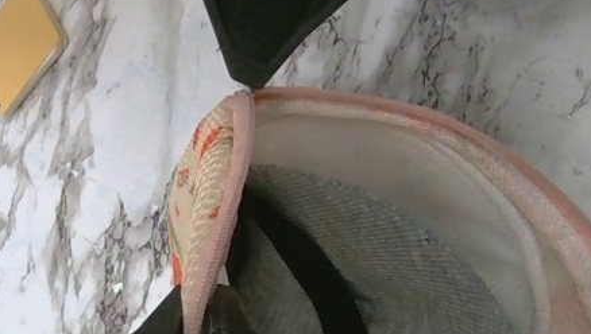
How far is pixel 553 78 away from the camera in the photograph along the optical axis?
0.26m

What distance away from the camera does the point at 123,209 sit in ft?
1.17

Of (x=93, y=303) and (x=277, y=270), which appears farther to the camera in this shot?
(x=93, y=303)

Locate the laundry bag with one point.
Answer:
[460, 183]

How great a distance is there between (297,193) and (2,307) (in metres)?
0.31

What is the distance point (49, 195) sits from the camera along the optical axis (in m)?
0.39

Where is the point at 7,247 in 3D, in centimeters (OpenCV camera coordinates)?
(-21.1, 5.8, 40.3)

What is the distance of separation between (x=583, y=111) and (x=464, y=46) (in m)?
0.06

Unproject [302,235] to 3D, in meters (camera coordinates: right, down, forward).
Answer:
(0.002, 0.022, 0.189)

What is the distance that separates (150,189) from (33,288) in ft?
0.40

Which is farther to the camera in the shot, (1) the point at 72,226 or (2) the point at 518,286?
(1) the point at 72,226

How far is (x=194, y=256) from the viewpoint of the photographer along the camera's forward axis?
0.13 meters

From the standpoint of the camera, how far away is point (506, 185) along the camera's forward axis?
0.18 metres

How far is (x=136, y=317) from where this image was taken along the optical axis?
0.34 meters

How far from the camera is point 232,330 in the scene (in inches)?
4.08

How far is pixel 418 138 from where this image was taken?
0.583ft

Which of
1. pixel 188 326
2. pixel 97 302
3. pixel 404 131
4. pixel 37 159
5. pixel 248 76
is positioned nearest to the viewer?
pixel 188 326

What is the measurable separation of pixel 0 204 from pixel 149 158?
147mm
